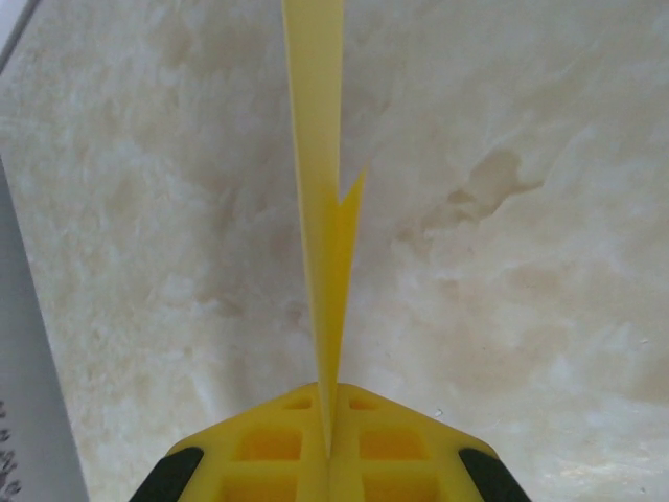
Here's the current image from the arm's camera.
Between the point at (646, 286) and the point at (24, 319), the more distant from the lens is the point at (24, 319).
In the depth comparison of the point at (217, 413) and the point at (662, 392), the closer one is the point at (662, 392).
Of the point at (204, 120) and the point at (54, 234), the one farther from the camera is the point at (54, 234).
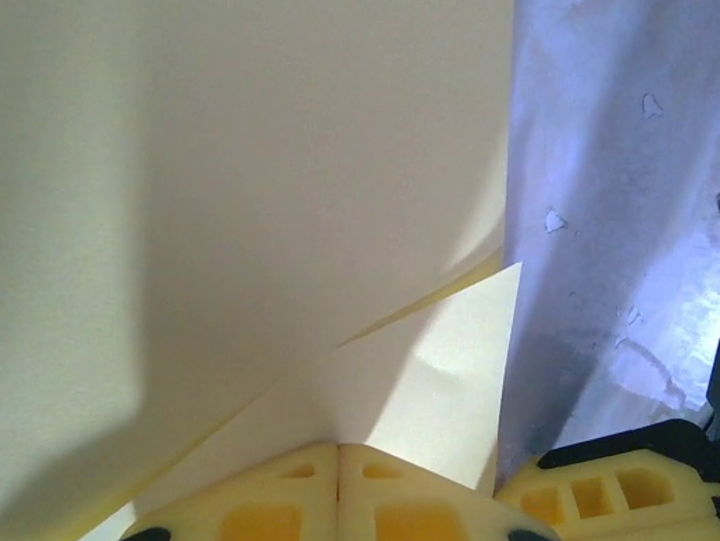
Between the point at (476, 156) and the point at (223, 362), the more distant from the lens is the point at (476, 156).
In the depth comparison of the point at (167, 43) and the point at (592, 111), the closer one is the point at (167, 43).
